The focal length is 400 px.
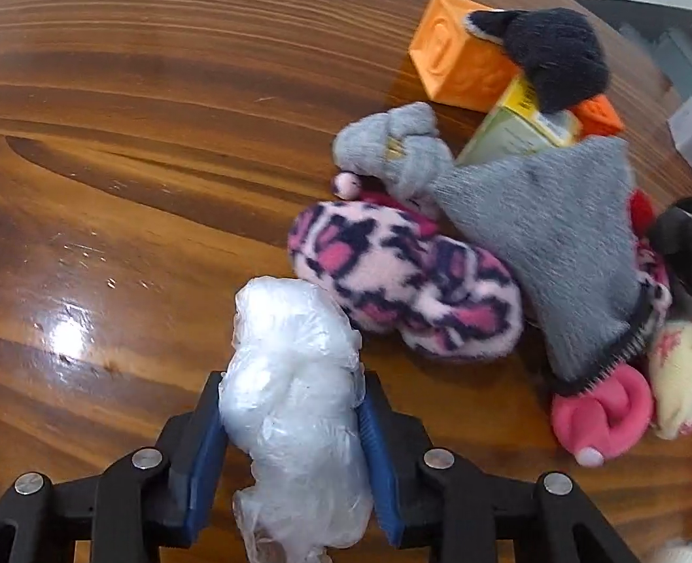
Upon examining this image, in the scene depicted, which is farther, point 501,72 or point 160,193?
point 501,72

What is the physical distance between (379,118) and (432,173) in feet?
0.105

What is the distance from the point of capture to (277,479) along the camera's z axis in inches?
3.51

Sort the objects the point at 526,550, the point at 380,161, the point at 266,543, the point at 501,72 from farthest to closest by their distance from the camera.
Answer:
the point at 501,72 → the point at 380,161 → the point at 266,543 → the point at 526,550

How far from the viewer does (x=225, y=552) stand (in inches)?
4.36

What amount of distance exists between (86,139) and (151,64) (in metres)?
0.062

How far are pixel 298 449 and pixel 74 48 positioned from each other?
249mm

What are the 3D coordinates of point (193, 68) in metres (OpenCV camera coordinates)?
(-0.079, -0.116, 0.185)

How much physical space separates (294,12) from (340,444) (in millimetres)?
261

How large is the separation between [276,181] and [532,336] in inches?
5.48

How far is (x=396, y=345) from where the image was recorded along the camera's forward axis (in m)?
0.157

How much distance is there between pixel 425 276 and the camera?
0.126 m

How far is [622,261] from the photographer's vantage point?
127 millimetres

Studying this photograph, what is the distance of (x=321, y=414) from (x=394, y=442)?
2.0cm

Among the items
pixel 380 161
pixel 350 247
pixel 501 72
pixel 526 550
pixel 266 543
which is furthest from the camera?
pixel 501 72

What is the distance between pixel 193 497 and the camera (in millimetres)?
66

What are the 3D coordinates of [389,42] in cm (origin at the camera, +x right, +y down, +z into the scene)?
(3.4, -16.2, 23.9)

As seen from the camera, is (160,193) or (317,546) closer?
(317,546)

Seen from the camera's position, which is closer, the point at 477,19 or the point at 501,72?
the point at 477,19

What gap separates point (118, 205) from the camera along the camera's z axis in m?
0.146

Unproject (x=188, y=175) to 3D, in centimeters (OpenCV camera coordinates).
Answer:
(-6.7, -4.6, 16.0)

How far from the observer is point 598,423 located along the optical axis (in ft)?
0.472

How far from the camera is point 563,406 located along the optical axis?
6.02 inches
